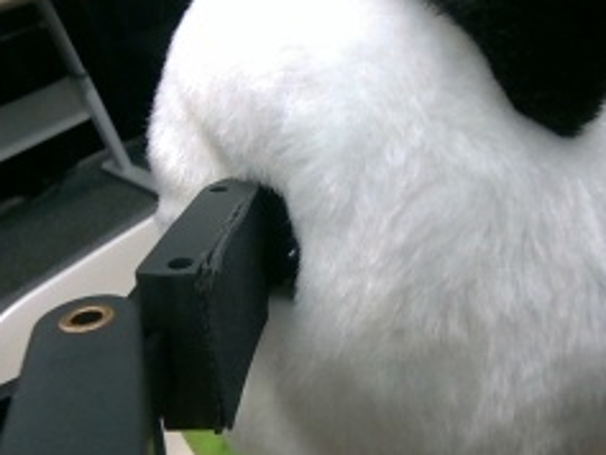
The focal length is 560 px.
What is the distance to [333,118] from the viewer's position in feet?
0.267

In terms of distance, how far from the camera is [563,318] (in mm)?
73

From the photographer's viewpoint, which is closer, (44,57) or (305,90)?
(305,90)

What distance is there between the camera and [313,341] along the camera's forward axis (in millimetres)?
88

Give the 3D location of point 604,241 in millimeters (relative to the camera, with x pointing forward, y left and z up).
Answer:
(74, -43, -2)

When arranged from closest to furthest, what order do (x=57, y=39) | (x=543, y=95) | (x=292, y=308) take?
(x=543, y=95) → (x=292, y=308) → (x=57, y=39)

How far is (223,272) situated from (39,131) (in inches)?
82.13

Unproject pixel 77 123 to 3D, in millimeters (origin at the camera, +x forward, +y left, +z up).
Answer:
(2210, 825, 385)

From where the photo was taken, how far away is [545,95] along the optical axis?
0.231 ft

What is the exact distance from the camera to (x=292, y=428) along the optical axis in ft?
0.317

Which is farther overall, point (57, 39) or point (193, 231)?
point (57, 39)

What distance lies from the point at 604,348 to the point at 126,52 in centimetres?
221.5

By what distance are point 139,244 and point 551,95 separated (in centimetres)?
24.7

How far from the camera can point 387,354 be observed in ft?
0.264

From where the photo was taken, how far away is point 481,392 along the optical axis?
0.076m

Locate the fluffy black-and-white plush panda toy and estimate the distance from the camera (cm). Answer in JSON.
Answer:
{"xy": [443, 262], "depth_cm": 7.5}

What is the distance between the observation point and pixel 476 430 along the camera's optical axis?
3.05 inches

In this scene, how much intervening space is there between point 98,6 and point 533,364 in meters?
2.173
